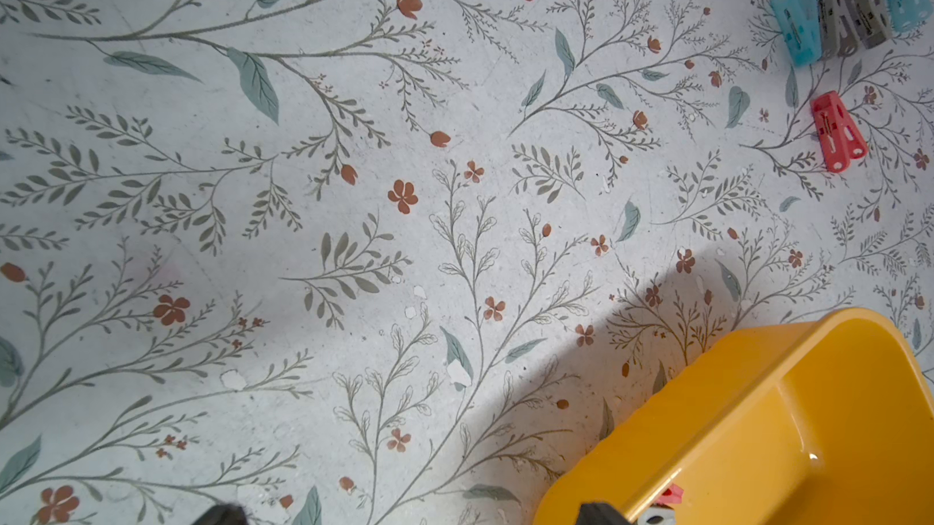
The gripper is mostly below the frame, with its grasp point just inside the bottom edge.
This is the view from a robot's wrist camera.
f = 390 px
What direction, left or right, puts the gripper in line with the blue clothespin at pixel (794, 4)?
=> right
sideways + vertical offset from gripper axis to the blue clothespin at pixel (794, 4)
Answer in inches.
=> 11.4 inches to the right / 5.9 inches up
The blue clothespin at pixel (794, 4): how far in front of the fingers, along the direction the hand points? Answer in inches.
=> roughly 12.2 inches
